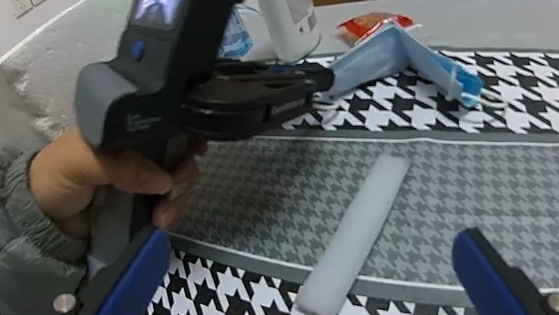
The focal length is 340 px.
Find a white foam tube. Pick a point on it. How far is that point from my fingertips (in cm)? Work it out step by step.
Where the fingertips would meet: at (313, 225), depth ≈ 12.9 cm
White foam tube: at (323, 291), depth ≈ 15.4 cm
Ahead = object depth - fingertip depth = 15.4 - 12.9 = 2.5 cm
Right of the fingertips ≈ 0.5 cm
Down from the fingertips ≈ 4.2 cm
Total distance = sqrt(ahead^2 + right^2 + down^2) = sqrt(2.5^2 + 0.5^2 + 4.2^2) = 4.9 cm
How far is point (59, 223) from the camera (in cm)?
14.9
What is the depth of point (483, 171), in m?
0.193
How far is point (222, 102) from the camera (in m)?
0.141
